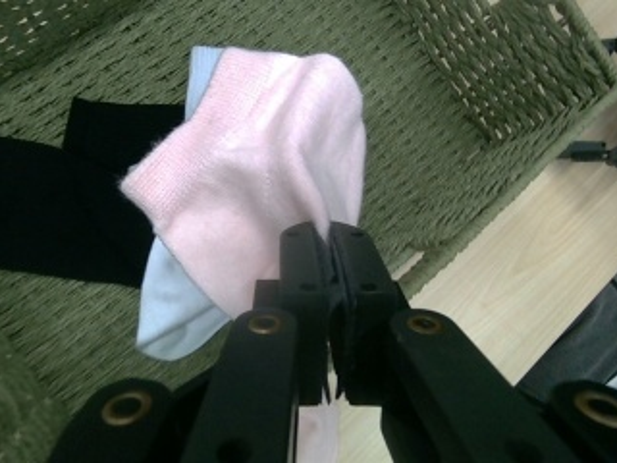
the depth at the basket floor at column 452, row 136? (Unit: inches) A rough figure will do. The basket floor at column 452, row 136 sits about 14 inches away.
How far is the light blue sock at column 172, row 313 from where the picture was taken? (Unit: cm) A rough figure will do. Looks like 25 centimetres.
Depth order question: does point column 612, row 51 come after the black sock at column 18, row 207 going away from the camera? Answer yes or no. yes
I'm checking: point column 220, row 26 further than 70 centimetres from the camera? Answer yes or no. no
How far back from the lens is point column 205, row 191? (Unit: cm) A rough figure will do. 13 centimetres or so.
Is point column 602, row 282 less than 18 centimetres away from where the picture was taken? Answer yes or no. no
